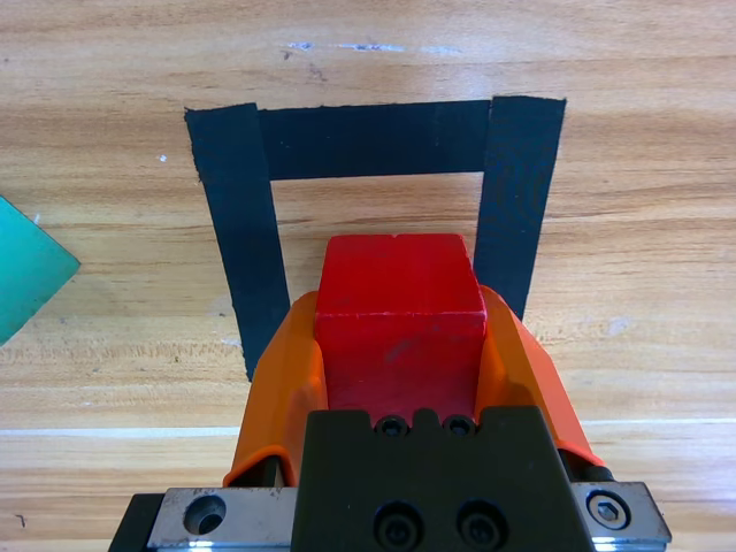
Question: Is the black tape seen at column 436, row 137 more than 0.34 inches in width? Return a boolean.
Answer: true

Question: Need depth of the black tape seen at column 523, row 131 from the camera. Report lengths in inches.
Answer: 4.9 inches

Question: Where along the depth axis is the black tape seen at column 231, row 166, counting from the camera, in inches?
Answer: 5.1 inches

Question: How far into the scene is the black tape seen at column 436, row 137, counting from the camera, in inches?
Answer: 4.9 inches

